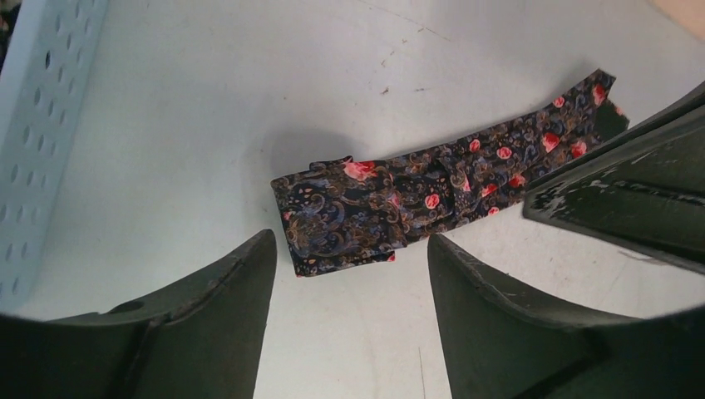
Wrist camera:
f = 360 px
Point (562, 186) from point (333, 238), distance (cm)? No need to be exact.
roughly 11 centimeters
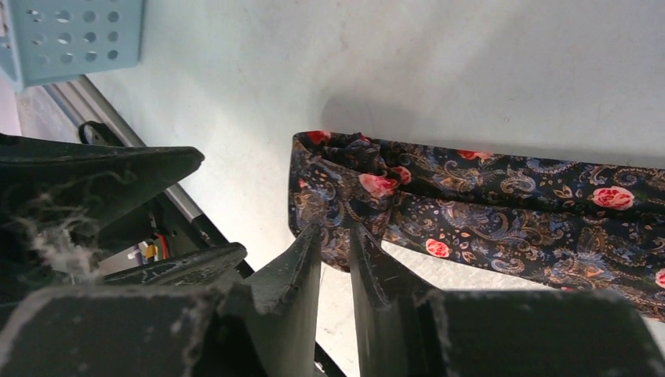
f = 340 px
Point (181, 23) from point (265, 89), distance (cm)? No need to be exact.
roughly 9 centimeters
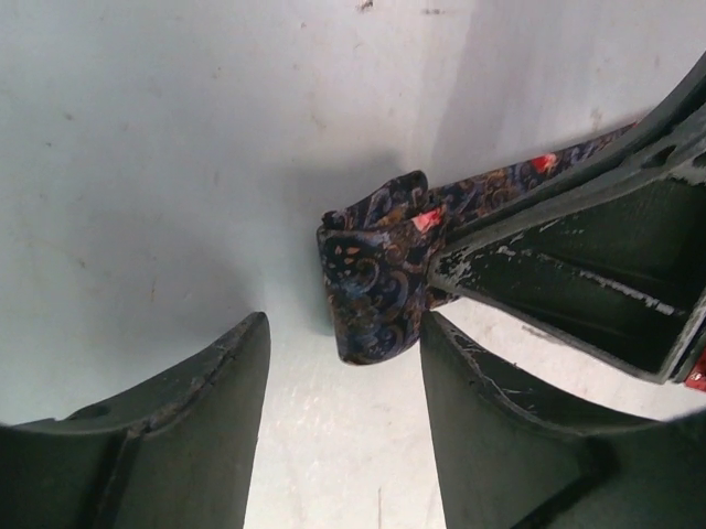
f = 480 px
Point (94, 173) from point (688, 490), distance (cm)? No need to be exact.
roughly 13 centimeters
